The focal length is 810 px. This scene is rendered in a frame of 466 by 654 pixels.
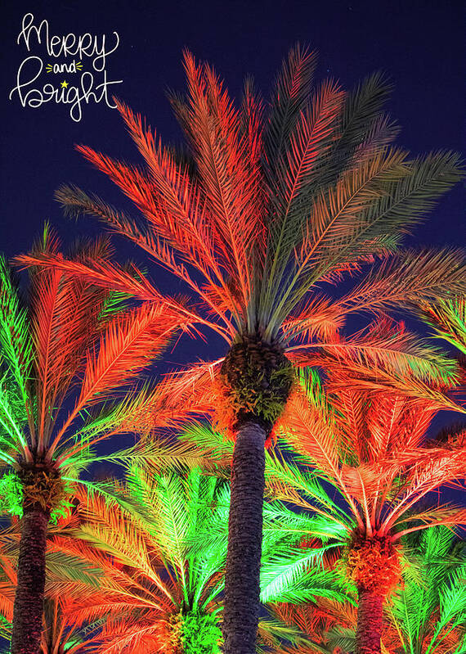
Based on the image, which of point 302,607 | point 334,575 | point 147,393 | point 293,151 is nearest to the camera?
point 293,151

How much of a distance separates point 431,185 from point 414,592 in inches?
447

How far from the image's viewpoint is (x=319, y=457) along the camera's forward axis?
14.7 m

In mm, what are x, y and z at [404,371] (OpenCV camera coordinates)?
(2728, 703, 12828)

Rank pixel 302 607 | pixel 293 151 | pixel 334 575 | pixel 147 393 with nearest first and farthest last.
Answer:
pixel 293 151 < pixel 147 393 < pixel 334 575 < pixel 302 607

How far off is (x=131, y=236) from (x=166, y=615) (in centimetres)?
974

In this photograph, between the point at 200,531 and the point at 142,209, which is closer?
the point at 142,209

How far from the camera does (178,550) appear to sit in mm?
17375

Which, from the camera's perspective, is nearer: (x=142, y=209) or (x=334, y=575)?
(x=142, y=209)

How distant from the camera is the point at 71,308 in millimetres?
14180

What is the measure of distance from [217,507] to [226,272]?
635 centimetres

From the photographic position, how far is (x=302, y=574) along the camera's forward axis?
53.0 ft

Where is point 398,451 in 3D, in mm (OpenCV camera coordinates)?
(2907, 2182, 14141)

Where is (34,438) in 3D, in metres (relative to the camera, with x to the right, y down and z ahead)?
(-3.42, 1.92, 13.91)

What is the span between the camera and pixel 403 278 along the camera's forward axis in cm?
1215

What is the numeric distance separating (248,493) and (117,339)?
416 cm

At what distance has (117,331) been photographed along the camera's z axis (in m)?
13.9

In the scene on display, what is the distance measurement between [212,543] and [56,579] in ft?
11.0

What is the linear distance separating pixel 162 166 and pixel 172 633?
10.6 m

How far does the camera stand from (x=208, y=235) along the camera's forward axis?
41.0 feet

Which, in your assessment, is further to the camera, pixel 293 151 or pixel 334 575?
pixel 334 575

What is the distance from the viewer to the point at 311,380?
15195 mm

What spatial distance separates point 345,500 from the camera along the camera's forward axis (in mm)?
15703
